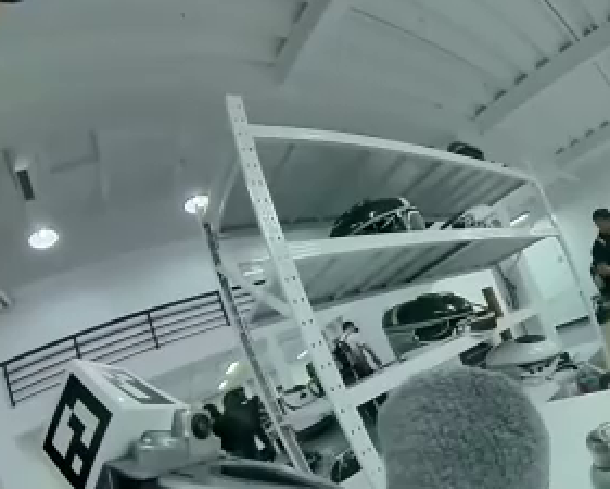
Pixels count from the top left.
what's the gap in depth from the spot at pixel [530, 120] to the spot at pixel [289, 361]

3.90 m.

How far off is the spot at pixel [522, 290] from whoever took this picture?

2.13 m.

The spot at pixel [535, 290] closer than 1 m to the lens? Return a boolean.

False

Does the camera see the spot at pixel [517, 140] from a shorter distance than the spot at pixel [489, 416]? Return a boolean.

False

Find the depth of the spot at pixel [367, 129].

2.95 m.

For the log: distance between the spot at pixel [522, 290] and the spot at pixel [489, 416]?

2.61 m.

